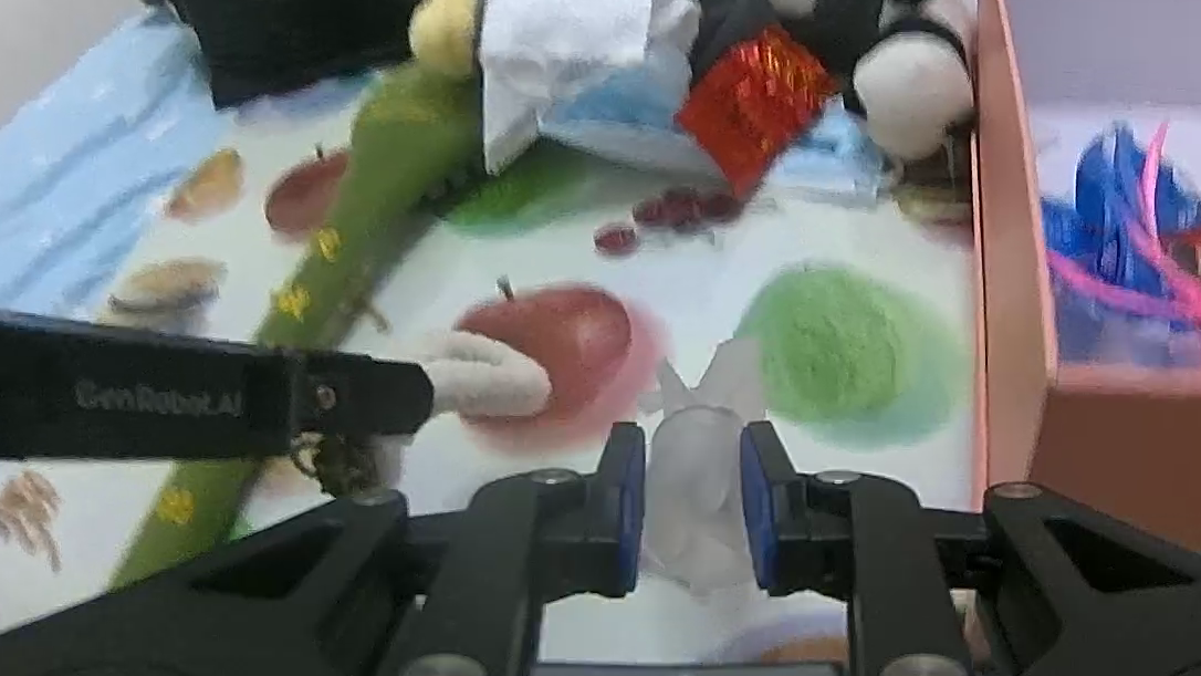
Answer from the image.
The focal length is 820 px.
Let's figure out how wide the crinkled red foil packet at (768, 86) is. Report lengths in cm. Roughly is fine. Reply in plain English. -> A gripper closing on the crinkled red foil packet at (768, 86) needs an opening of about 6 centimetres.
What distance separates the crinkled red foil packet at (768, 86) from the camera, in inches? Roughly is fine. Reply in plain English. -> In camera coordinates, the crinkled red foil packet at (768, 86) has a depth of 17 inches.
